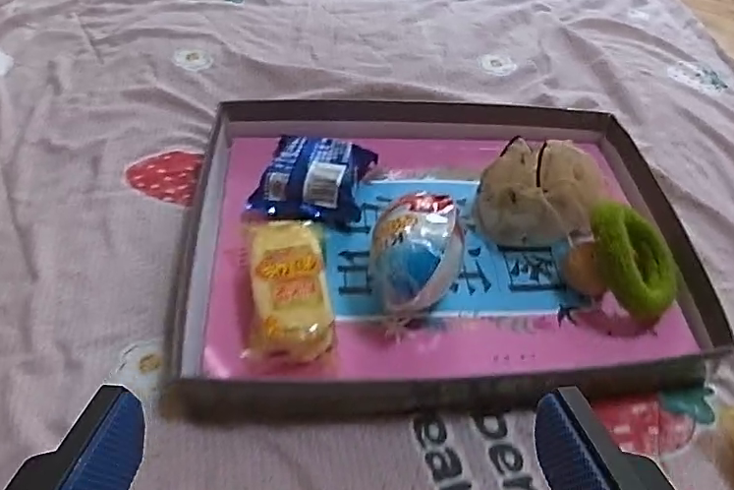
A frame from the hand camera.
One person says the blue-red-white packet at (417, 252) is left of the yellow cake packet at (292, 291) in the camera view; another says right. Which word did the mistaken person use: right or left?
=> left
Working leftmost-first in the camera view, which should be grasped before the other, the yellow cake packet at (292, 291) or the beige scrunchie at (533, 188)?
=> the yellow cake packet
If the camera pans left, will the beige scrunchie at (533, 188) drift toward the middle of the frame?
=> no
